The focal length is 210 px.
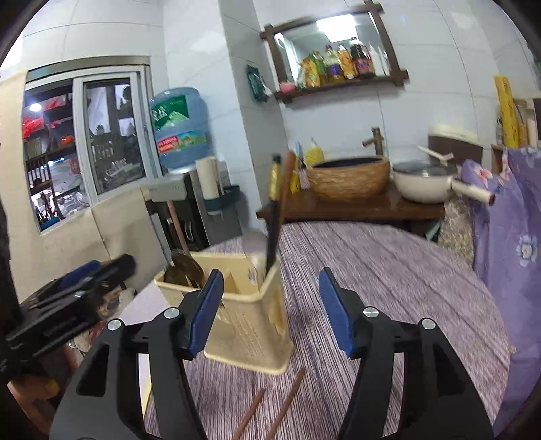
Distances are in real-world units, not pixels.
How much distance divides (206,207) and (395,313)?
78.7 centimetres

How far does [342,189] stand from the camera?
746mm

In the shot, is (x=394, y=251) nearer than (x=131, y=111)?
Yes

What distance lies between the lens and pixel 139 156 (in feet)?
3.114

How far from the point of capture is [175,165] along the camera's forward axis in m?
0.878

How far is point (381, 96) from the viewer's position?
0.841 meters

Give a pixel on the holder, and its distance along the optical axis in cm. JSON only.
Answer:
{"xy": [243, 325], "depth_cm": 18.5}

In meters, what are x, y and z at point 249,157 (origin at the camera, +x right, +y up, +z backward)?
(-0.098, 0.277, -0.920)

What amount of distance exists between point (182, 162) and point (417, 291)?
0.968m

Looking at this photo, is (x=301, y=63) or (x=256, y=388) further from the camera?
(x=301, y=63)

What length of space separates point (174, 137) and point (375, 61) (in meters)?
1.030

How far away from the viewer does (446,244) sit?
0.549 metres

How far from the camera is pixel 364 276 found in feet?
1.220

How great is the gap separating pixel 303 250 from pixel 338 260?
0.103 metres

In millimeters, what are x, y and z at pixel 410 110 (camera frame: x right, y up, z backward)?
(721, 559, -792)

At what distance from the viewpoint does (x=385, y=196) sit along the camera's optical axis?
76.1 cm

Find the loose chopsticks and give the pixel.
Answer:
[287, 403]

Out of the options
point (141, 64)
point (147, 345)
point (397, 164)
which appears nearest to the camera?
point (147, 345)

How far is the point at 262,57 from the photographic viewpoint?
3.206 feet
